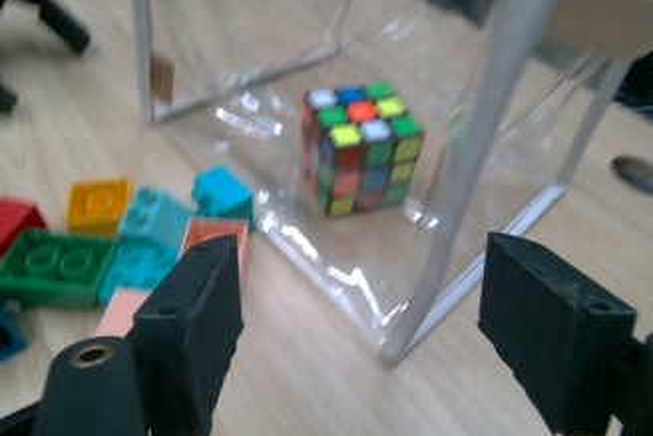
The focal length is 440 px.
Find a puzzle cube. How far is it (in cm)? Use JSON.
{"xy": [363, 132], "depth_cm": 24.2}
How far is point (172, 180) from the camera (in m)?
0.283
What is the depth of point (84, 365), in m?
0.062
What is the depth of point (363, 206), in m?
0.276
